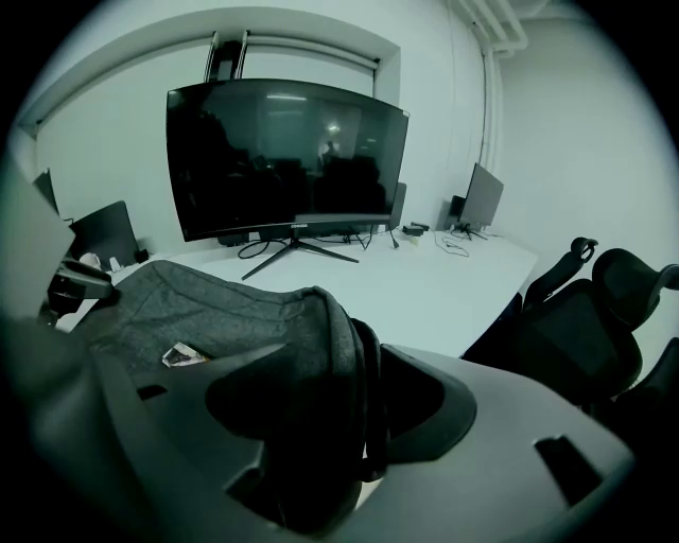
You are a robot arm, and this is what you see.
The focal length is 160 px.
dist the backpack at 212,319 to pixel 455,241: 105 cm.
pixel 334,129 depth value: 31 cm.
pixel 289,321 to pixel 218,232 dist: 33 cm.
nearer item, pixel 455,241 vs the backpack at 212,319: The backpack at 212,319.
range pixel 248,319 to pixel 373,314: 22 cm.
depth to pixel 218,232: 34 cm.
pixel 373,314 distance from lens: 31 cm.
